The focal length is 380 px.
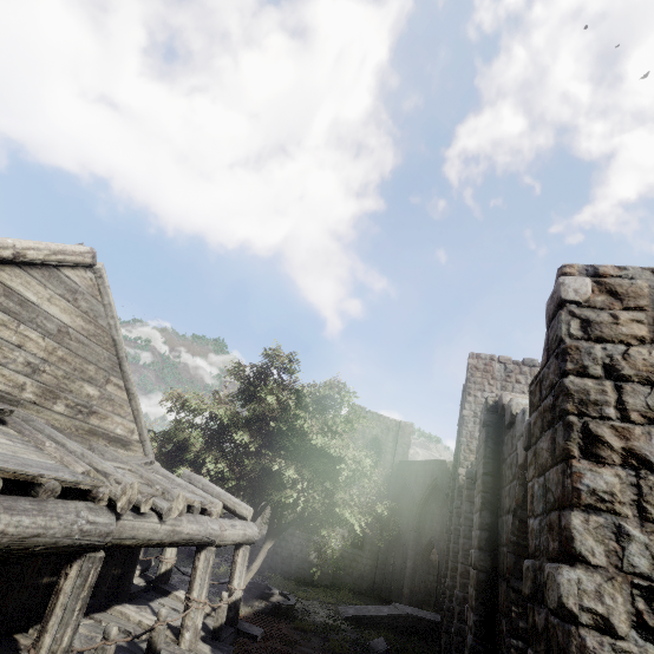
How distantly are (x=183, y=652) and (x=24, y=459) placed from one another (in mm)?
5864

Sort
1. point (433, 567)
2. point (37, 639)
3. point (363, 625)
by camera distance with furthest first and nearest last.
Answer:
point (433, 567), point (363, 625), point (37, 639)

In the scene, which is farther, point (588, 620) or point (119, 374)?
point (119, 374)

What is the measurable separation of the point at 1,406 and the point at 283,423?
444 inches

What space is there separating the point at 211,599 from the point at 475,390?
1650 centimetres

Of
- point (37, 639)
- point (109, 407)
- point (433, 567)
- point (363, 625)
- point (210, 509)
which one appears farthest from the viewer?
point (433, 567)

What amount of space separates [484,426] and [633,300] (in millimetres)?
5424

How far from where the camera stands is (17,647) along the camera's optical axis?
19.6 feet

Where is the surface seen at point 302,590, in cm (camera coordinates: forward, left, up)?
(2443, 154, -1701)

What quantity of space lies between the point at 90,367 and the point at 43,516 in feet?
12.8

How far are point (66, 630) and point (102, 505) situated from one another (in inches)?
52.8

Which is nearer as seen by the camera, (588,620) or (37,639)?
(588,620)

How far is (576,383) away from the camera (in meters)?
3.00

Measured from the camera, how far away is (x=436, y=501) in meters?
26.7

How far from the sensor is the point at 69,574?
472 cm

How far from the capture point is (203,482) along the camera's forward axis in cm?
1141

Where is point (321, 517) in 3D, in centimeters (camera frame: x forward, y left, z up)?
(1733, 23, -873)

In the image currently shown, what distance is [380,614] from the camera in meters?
20.5

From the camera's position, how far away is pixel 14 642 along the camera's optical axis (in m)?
6.08

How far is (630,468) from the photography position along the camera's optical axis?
2.64 m

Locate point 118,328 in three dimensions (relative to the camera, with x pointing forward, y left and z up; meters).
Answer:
(7.97, 4.38, -0.04)

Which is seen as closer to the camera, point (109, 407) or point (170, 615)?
point (109, 407)

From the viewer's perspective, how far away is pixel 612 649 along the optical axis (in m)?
2.23
